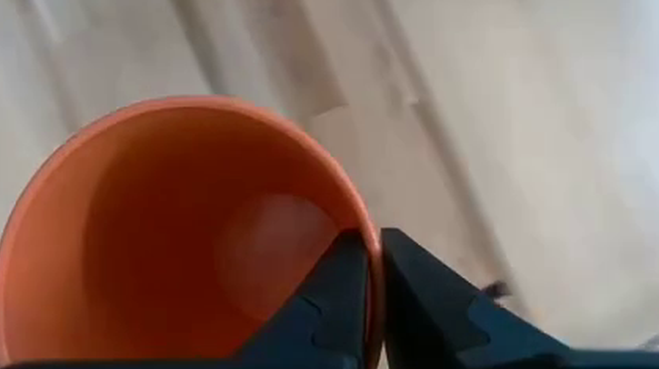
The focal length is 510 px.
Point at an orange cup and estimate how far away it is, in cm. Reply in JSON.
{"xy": [180, 217], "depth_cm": 14.0}
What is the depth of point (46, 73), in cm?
35.6
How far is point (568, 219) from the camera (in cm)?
39.1
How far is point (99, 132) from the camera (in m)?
0.10
